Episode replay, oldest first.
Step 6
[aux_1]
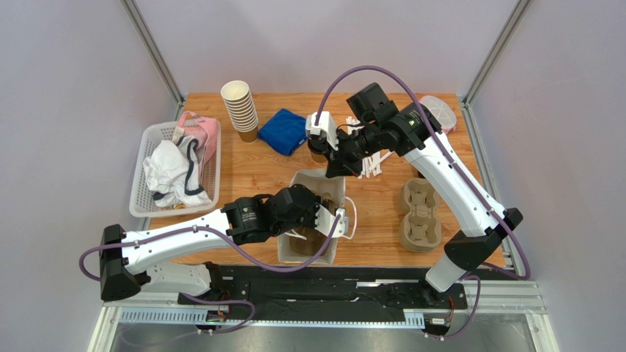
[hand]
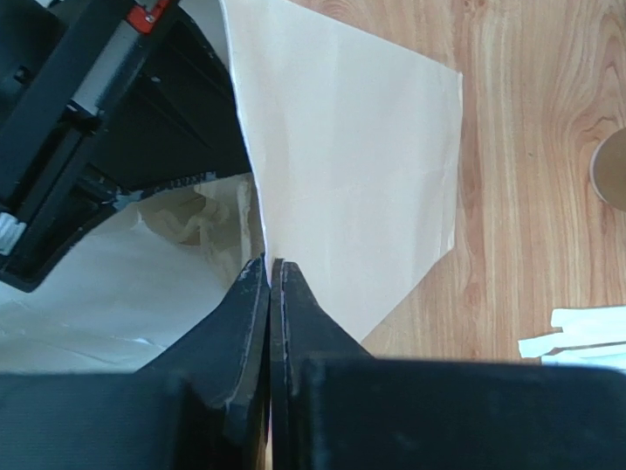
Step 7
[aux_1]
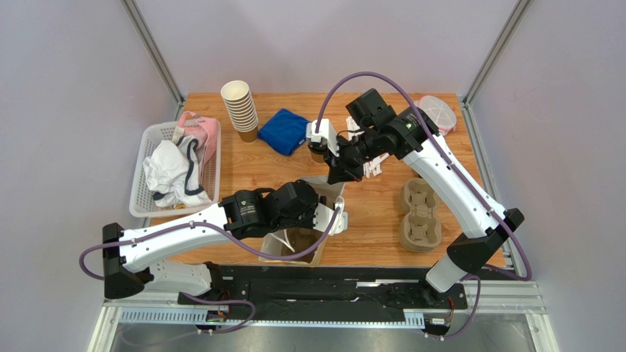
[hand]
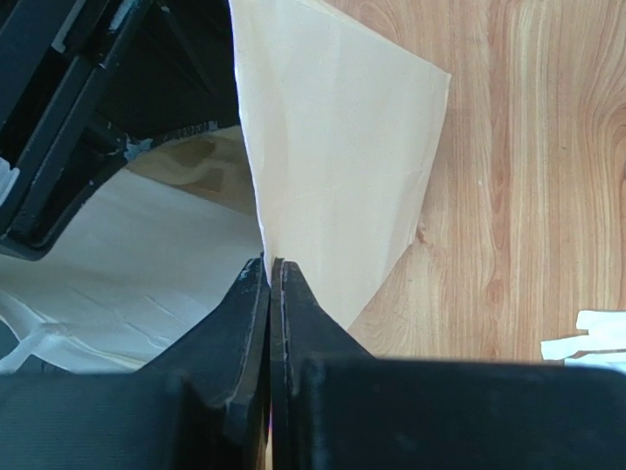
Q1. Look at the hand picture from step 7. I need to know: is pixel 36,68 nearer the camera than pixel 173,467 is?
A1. no

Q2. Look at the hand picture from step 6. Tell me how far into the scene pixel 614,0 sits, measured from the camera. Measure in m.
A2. Close to 0.437 m.

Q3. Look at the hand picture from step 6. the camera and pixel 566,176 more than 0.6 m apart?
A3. no

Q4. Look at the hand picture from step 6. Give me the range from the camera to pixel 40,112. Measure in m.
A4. Pixel 40,112 sits about 0.140 m away.

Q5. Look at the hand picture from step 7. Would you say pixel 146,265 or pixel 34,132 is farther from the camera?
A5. Pixel 146,265 is further.

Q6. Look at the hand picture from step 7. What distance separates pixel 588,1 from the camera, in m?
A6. The depth is 0.415 m.

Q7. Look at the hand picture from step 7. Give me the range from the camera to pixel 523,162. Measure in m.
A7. Pixel 523,162 sits about 0.430 m away.

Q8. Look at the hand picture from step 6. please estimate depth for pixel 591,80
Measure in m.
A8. Around 0.443 m.

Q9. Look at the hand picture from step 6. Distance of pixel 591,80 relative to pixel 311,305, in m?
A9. My estimate is 0.417 m.

